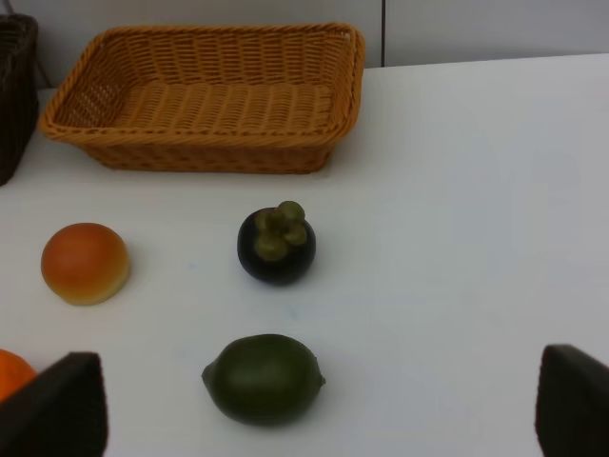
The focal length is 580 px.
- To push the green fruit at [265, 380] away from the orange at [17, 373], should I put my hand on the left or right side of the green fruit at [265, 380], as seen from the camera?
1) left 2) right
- 1)
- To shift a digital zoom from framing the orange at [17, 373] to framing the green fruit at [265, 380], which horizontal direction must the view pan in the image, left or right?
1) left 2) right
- 2)
